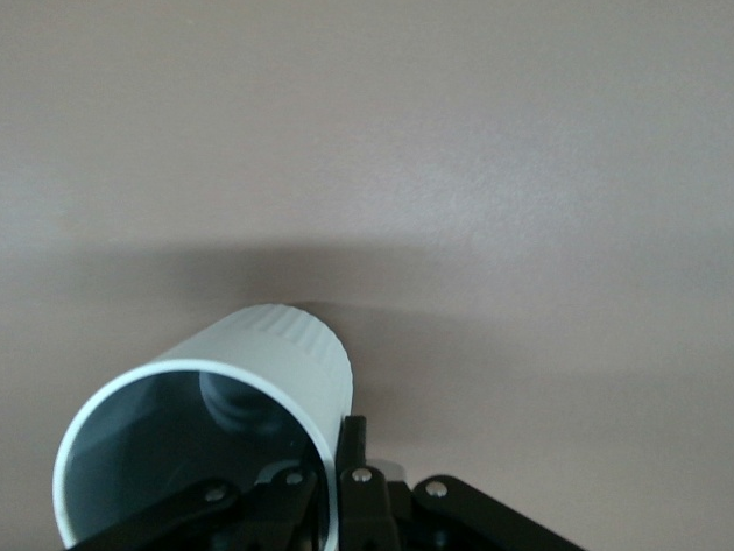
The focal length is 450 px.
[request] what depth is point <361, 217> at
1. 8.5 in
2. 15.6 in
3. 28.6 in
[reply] 1.
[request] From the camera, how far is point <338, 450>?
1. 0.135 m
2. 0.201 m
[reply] 1.
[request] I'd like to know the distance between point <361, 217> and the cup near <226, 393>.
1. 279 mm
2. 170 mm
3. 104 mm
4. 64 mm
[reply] 3.
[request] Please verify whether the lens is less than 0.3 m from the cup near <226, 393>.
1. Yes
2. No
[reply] 1.
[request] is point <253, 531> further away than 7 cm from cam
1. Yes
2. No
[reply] 1.
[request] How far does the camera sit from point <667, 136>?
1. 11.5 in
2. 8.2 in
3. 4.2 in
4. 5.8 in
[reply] 2.
